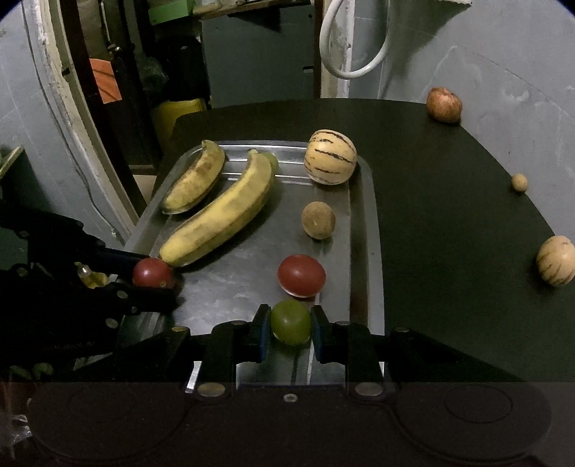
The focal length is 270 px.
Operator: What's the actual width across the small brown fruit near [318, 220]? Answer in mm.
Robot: 27 mm
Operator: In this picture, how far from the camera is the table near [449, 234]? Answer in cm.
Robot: 22.6 cm
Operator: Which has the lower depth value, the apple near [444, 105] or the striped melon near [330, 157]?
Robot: The striped melon
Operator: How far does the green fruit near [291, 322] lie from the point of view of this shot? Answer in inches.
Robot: 5.3 in
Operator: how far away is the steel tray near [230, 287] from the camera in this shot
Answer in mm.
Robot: 197 mm
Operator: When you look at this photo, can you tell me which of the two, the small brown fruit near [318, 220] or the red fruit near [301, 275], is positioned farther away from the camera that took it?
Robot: The small brown fruit
